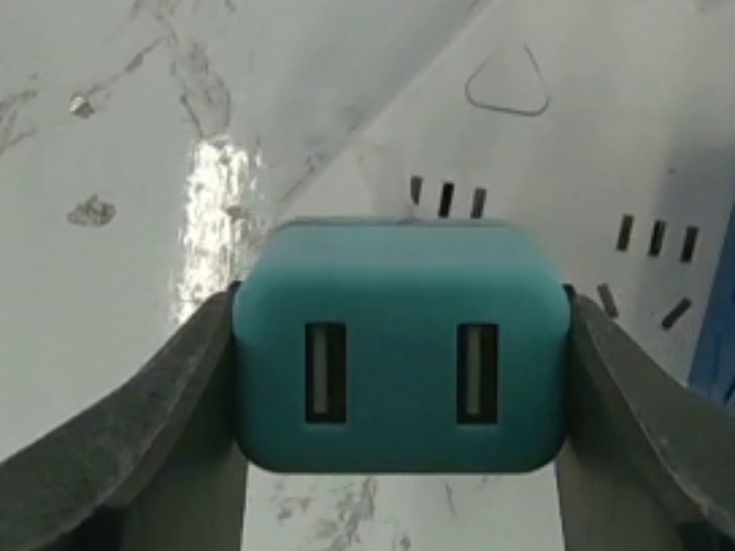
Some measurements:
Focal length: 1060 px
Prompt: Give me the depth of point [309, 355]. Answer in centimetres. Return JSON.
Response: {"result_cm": 12.9}

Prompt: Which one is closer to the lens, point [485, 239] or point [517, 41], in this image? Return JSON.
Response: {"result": "point [485, 239]"}

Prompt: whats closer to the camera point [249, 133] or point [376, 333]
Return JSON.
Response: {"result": "point [376, 333]"}

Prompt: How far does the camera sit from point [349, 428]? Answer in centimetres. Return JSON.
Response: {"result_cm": 13.1}

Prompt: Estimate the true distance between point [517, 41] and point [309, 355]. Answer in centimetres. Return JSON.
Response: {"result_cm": 9.4}

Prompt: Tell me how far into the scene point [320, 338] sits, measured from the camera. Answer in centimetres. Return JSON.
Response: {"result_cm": 12.9}

